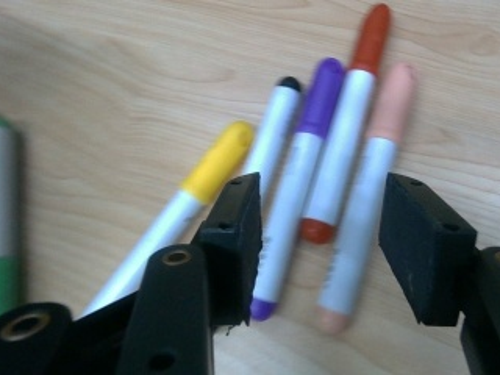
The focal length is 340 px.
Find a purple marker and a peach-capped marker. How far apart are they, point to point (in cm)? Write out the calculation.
Purple marker: pixel (280, 230), depth: about 15.5 cm
Peach-capped marker: pixel (341, 289), depth: about 14.3 cm
Difference in the image plane: about 3.5 cm
Depth difference = 15.5 - 14.3 = 1.2 cm
Distance = sqrt(difference in the image plane^2 + depth difference^2) = sqrt(3.5^2 + 1.2^2) = 3.7 cm
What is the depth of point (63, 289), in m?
0.178
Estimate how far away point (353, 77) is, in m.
0.172
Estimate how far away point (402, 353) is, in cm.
14.4
